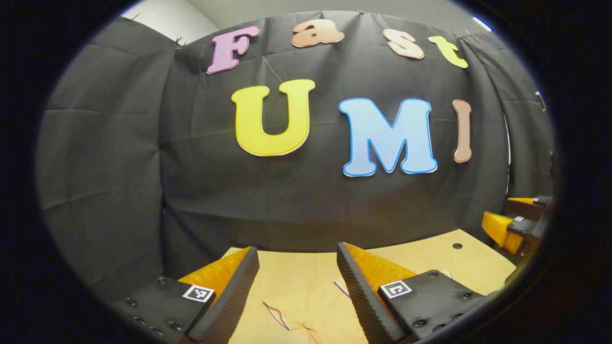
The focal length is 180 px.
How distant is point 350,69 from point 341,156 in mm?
465

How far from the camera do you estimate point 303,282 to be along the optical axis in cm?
49.9

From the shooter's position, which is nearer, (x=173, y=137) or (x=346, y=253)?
(x=346, y=253)

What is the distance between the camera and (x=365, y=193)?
67.3cm

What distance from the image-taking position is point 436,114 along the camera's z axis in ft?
1.956

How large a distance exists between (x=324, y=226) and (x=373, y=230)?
21.9 cm

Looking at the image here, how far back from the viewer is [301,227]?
70.4 cm

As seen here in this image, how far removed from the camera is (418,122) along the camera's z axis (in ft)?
2.007

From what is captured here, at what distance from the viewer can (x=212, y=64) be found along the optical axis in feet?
2.473

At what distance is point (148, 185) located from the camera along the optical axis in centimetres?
65.0

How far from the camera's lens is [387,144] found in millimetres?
644

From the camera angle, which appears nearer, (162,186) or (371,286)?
(371,286)

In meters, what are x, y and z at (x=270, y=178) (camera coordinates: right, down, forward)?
(-0.143, 0.030, 0.703)

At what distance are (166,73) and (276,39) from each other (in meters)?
0.829

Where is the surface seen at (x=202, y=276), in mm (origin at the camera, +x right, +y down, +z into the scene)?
(-64, 77, 79)

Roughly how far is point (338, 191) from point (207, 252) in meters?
0.754

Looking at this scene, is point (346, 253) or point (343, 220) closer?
point (346, 253)

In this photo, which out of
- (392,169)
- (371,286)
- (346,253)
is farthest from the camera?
(392,169)

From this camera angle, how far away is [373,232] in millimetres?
683

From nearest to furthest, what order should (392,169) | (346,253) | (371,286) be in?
1. (371,286)
2. (346,253)
3. (392,169)

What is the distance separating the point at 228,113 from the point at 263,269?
799 mm

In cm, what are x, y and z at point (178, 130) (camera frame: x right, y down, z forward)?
(-68.0, -25.0, 73.8)

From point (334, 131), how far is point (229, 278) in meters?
0.677
